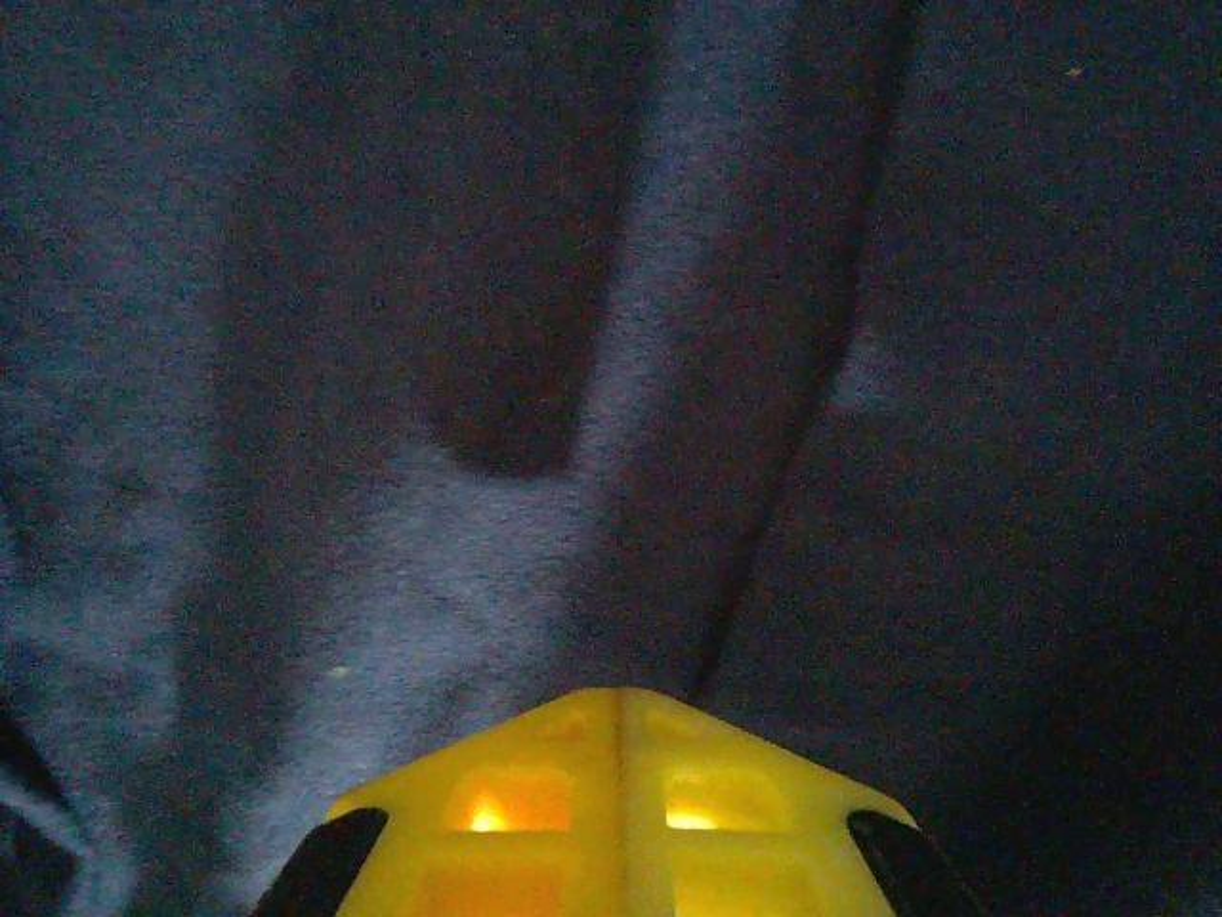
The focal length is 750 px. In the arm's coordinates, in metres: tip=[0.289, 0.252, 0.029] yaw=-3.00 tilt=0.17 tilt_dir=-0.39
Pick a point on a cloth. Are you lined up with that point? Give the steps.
Cloth: at (478, 535)
Spot straight below the gripper: (633, 656)
Offset right in the picture ≈ -0.022 m
Offset up in the picture ≈ 0.018 m
Picture right, in the arm's axes = (cos(yaw), sin(yaw)) = (cos(-3.00), sin(-3.00)) = (-0.990, -0.141)
Picture up, in the arm's axes = (-sin(yaw), cos(yaw)) = (0.141, -0.990)
Move = offset right × picture right + offset up × picture up = -0.022 × (-0.990, -0.141) + 0.018 × (0.141, -0.990) = (0.024, -0.015) m
New position = tip + move = (0.289, 0.252) + (0.024, -0.015) = (0.313, 0.237) m
Length of the move = √(0.024² + (-0.015)²) = 0.028 m
Lined up (within 0.02 m)? 0.028 ≥ 0.02, so no
